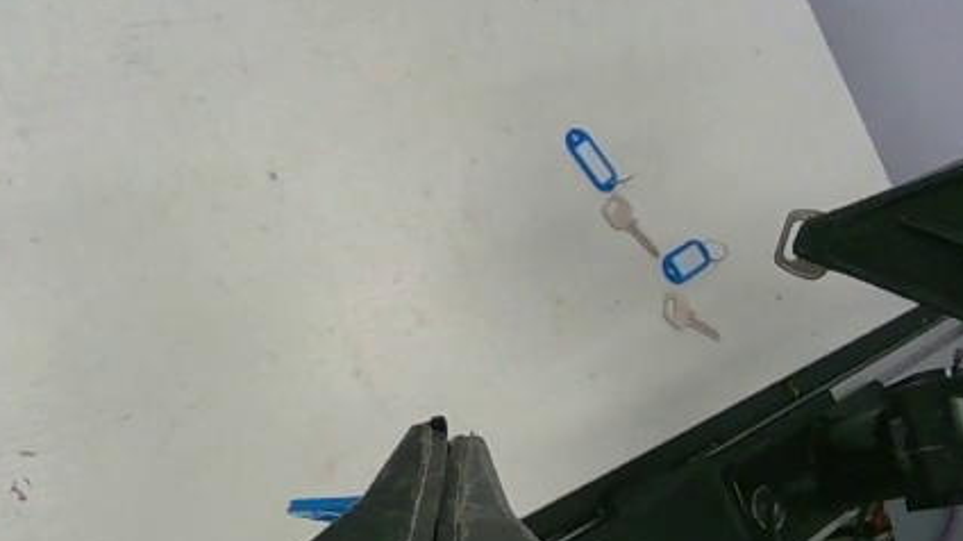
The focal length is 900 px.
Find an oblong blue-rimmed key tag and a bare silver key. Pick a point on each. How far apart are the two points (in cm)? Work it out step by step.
Oblong blue-rimmed key tag: at (591, 160), depth: about 60.1 cm
Bare silver key: at (616, 210), depth: about 60.1 cm
Offset in the image plane: about 3.7 cm
Depth offset = 60.1 - 60.1 = 0.0 cm
Straight-line distance = sqrt(offset in the image plane^2 + depth offset^2) = sqrt(3.7^2 + 0.0^2) = 3.7 cm
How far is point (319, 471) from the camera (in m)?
0.442
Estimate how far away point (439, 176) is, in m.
0.530
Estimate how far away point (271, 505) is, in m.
0.425
